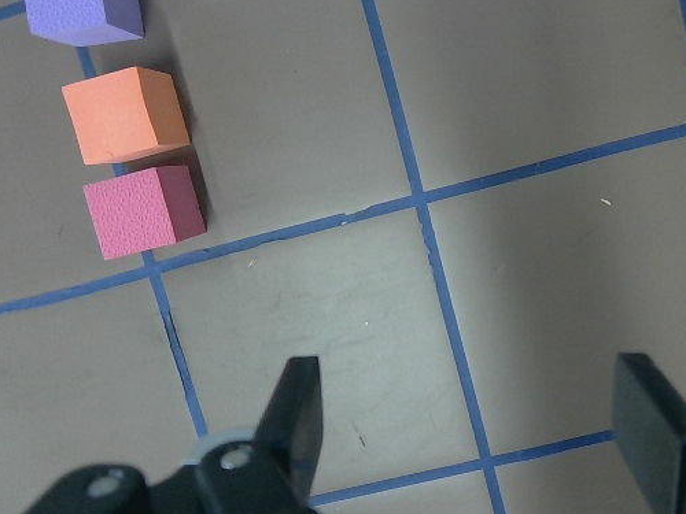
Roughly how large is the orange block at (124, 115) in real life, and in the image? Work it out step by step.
True size: about 7.9 cm
Edge pixels: (75, 129), (177, 101)
Size in pixels = sqrt((177 - 75)^2 + (129 - 101)^2) = 106 px
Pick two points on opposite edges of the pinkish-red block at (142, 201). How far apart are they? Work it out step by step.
True size: about 5.8 cm
Edge pixels: (135, 173), (155, 247)
Size in pixels = sqrt((155 - 135)^2 + (247 - 173)^2) = 77 px
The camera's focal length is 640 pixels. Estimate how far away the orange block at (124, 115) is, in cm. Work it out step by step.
Distance from the camera = focal length * true size / size in pixels = 640 * 7.9 / 106 = 47.7 cm
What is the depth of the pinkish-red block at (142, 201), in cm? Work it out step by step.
Distance from the camera = focal length * true size / size in pixels = 640 * 5.8 / 77 = 48.2 cm
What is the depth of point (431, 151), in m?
0.529
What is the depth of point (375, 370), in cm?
55.7
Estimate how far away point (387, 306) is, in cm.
54.9
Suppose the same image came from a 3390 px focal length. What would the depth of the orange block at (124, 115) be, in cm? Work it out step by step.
Distance from the camera = focal length * true size / size in pixels = 3390 * 7.9 / 106 = 252.7 cm
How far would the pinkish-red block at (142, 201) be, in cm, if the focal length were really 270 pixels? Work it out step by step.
Distance from the camera = focal length * true size / size in pixels = 270 * 5.8 / 77 = 20.3 cm
